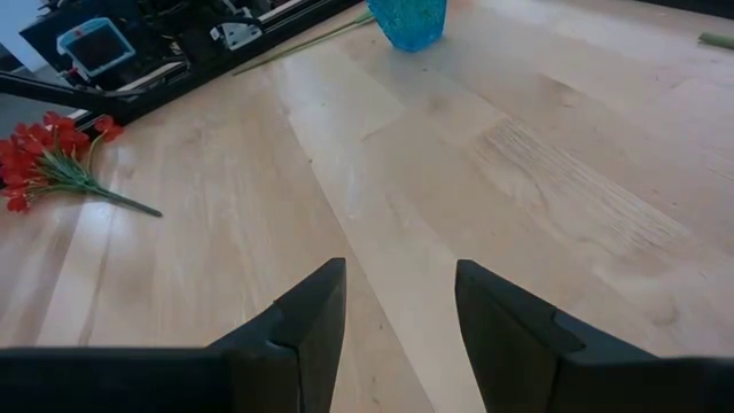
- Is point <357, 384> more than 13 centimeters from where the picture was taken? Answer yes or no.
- Yes
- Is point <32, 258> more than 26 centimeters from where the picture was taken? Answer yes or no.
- Yes
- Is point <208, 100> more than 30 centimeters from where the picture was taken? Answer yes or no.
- Yes
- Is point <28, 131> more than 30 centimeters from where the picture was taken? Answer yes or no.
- Yes
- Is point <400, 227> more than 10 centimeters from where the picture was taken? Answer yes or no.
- Yes
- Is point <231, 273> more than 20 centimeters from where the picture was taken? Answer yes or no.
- Yes
